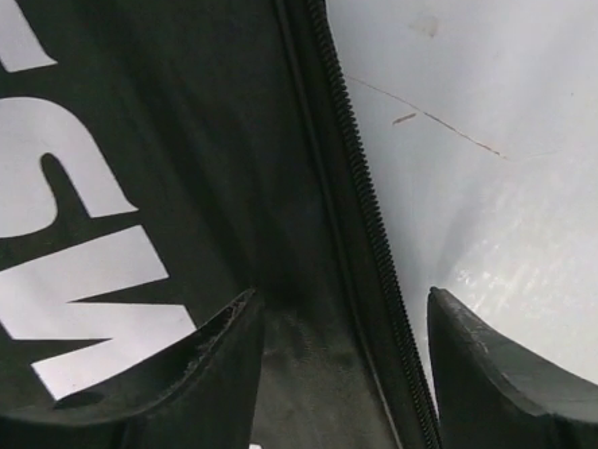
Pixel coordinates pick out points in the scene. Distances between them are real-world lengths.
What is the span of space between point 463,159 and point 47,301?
0.423ft

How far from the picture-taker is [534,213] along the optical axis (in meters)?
0.151

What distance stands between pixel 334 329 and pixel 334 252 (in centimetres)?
2.4

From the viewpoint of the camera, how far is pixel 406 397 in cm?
16.1

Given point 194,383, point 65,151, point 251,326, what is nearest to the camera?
point 194,383

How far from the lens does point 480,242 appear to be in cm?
15.5

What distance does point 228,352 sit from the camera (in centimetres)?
10.7

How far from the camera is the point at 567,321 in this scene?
0.159 m

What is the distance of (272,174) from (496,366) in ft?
0.265

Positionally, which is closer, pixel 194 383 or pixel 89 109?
pixel 194 383

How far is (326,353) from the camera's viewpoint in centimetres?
15.7

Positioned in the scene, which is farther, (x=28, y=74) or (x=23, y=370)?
(x=23, y=370)

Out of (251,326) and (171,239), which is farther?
(171,239)

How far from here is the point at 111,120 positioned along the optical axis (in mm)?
147

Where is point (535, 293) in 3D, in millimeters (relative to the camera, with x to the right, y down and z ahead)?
(74, 21, 157)

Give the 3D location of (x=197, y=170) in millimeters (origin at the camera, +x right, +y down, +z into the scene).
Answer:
(-28, -15, 149)

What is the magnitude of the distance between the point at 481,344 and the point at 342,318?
58 millimetres

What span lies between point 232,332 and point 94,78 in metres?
0.079

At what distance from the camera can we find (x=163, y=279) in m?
0.158

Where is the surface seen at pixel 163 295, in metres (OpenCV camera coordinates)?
(-0.040, 0.021, 0.159)

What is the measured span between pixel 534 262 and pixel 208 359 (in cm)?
10.6

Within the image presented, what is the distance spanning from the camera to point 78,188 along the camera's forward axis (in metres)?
0.153

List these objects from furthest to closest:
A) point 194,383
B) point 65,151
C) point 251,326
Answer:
point 65,151 → point 251,326 → point 194,383
